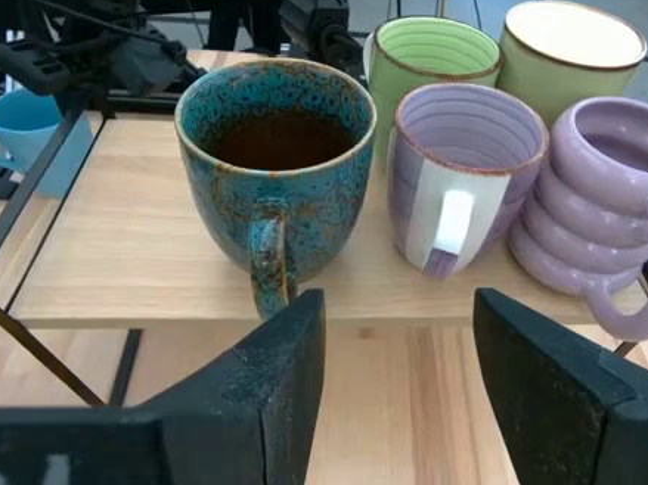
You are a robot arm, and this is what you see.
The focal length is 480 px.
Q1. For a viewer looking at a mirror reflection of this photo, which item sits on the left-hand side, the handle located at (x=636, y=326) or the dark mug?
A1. the handle

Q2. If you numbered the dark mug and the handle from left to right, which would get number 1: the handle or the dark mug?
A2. the dark mug

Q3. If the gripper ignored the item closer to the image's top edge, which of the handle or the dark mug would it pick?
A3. the handle

